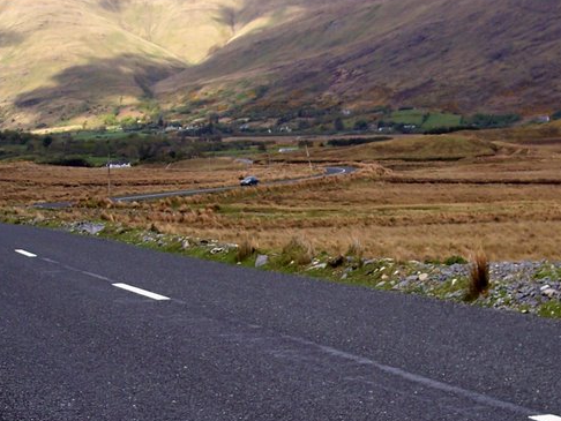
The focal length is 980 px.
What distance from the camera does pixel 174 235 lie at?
26078mm

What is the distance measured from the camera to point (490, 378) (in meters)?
7.87

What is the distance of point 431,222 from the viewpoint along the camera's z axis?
4872 cm

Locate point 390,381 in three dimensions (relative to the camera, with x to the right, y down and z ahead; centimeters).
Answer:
(90, 140, 795)

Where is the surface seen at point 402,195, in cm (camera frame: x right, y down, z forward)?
(906, -110, 7268)

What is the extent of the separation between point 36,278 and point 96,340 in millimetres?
7139

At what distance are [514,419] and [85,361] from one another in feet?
14.8

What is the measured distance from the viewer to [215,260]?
68.1ft

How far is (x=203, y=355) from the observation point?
369 inches

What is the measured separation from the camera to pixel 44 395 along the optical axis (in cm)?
815

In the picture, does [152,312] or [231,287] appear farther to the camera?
[231,287]

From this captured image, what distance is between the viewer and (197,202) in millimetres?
63964

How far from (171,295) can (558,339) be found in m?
6.23

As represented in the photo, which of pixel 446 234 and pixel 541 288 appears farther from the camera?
pixel 446 234

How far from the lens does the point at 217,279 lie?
16.3 m

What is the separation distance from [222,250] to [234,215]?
32342 millimetres

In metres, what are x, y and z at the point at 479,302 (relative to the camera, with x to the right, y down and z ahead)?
(2.67, 1.24, 13.01)

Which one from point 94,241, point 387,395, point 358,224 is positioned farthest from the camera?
point 358,224

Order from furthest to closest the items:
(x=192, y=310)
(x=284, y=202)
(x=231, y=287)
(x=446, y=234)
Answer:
(x=284, y=202) > (x=446, y=234) > (x=231, y=287) > (x=192, y=310)

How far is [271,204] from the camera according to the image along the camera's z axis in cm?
6450

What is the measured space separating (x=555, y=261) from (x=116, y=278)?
24.3ft

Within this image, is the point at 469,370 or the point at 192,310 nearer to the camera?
the point at 469,370

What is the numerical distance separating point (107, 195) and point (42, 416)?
6704 cm
